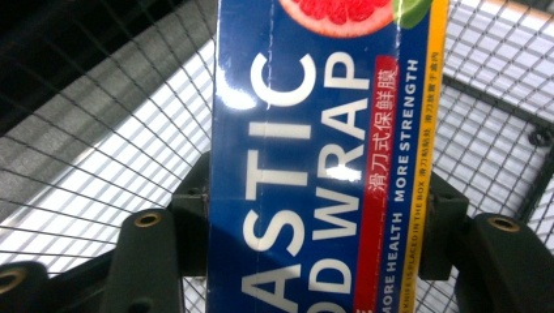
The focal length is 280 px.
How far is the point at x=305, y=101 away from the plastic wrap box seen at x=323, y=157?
approximately 1.3 centimeters

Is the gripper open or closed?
Partly open, around a box

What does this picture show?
A gripper's dark jaws are on either side of a blue box with printed lettering and a picture of cut citrus fruit, with black wire mesh around it.

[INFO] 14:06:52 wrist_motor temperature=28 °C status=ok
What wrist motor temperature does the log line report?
28 °C

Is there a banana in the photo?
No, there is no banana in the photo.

